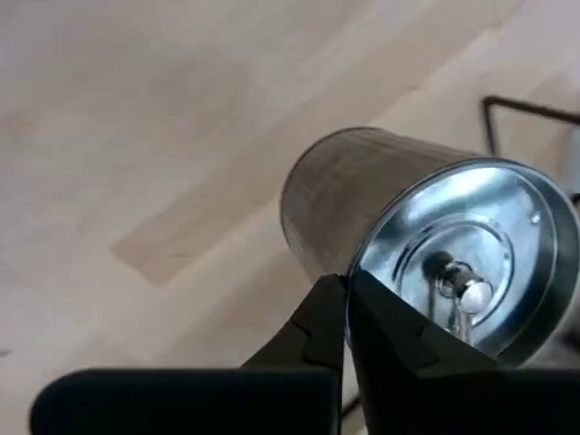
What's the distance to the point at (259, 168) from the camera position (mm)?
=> approx. 289 mm
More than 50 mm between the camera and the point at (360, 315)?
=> yes
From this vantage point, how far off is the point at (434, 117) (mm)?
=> approx. 352 mm
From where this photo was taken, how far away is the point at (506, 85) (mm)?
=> approx. 379 mm
